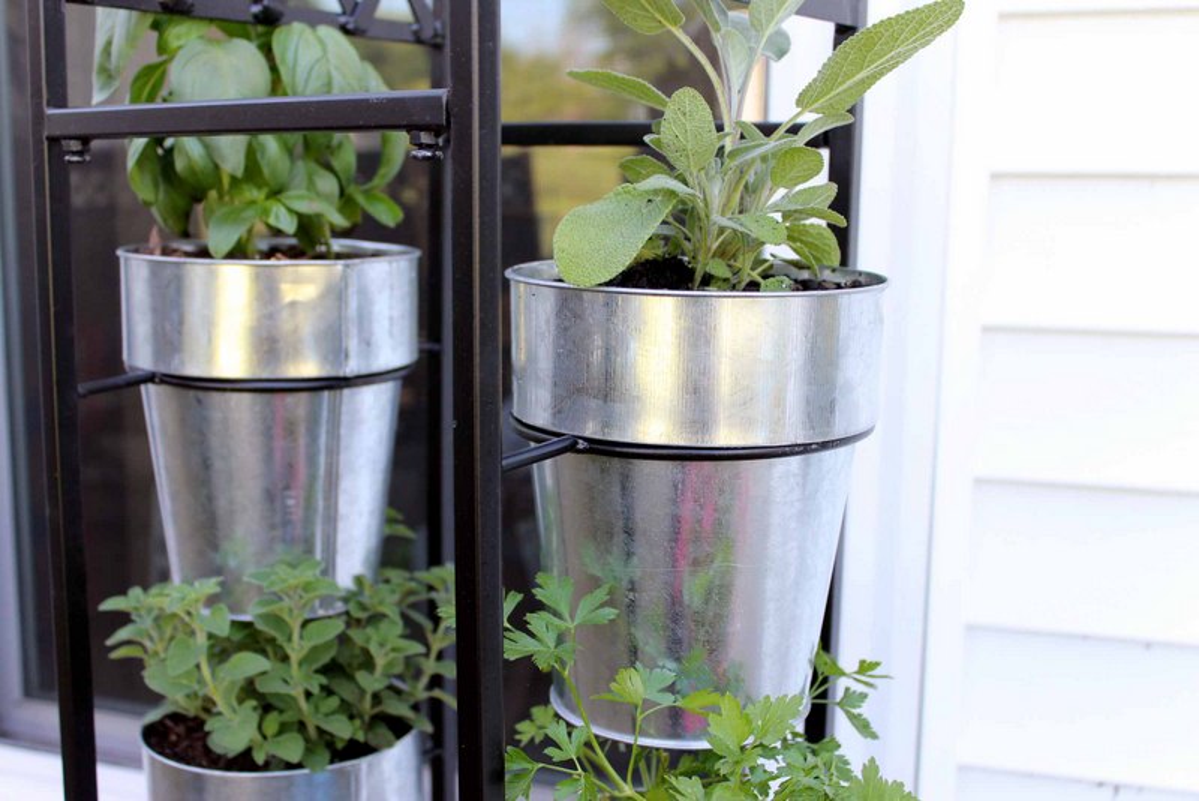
Tell me the actual length of the horizontal metal rail at column 255, row 116. I need it in inches. Number only. Answer: 5.8
how wide would u say the silver bucket planter at column 696, row 474 is
I need it in inches. Number only. Answer: 4.5
What's the end-to-end length of the silver bucket planter at column 696, row 474, in inches? Number only. Answer: 6.5
